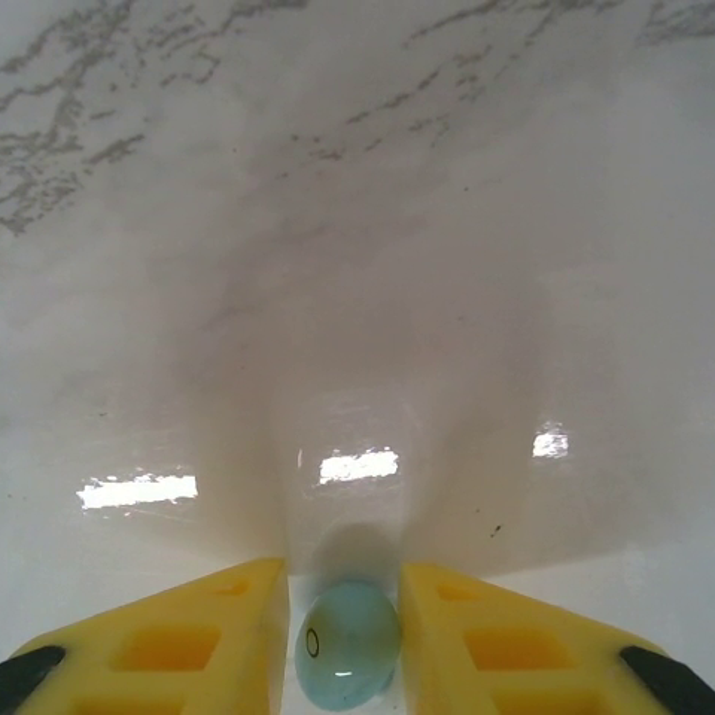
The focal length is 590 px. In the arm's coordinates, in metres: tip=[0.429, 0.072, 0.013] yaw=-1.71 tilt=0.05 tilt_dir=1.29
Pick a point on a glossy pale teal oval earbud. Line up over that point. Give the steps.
Glossy pale teal oval earbud: pixel (349, 636)
Spot straight below the gripper: (343, 585)
Error right in the image ~ 0.000 m
Error up in the image ~ -0.003 m
Image right, in the arm's axes = (cos(yaw), sin(yaw)) = (cos(-1.71), sin(-1.71)) = (-0.139, -0.990)
Image up, in the arm's axes = (-sin(yaw), cos(yaw)) = (0.990, -0.139)
Move = error right * image right + error up * image up = 0.000 * (-0.139, -0.990) + (-0.003) * (0.990, -0.139) = (-0.003, 0.000) m
Target = tip + move = (0.429, 0.072) + (-0.003, 0.000) = (0.426, 0.072) m
Length of the move = sqrt((-0.003)**2 + 0.000**2) = 0.003 m
Lined up before moving (within 0.02 m)? 0.003 < 0.02, so yes
